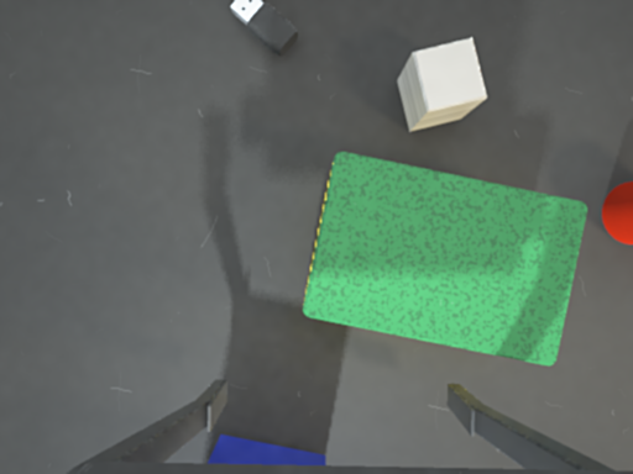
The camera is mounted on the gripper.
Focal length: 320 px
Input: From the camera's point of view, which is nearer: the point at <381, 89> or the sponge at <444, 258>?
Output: the sponge at <444, 258>
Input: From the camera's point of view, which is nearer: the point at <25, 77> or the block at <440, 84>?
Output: the block at <440, 84>
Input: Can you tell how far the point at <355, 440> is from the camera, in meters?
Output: ~0.162 metres
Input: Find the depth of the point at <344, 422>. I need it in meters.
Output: ~0.162 metres
